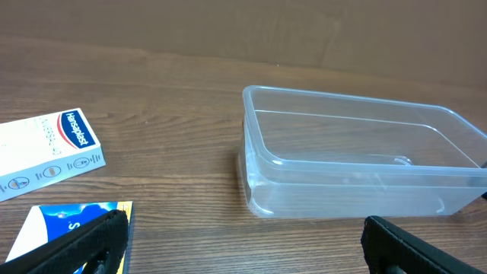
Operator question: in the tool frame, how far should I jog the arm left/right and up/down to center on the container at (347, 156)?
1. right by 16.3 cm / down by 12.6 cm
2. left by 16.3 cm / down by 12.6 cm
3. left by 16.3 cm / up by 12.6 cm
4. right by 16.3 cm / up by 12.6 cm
1. right by 16.3 cm / down by 12.6 cm
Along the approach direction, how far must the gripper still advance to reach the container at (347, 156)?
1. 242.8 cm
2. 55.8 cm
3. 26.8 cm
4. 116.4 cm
3. 26.8 cm
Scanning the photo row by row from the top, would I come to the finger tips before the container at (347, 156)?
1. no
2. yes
1. no
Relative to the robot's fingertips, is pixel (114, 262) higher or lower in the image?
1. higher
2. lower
2. lower
